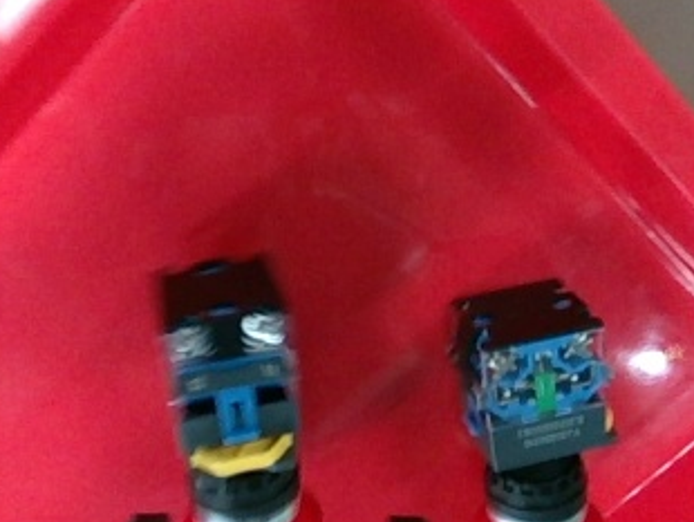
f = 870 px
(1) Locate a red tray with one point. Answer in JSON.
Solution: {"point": [14, 252]}
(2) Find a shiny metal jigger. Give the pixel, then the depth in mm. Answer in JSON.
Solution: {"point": null, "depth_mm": null}
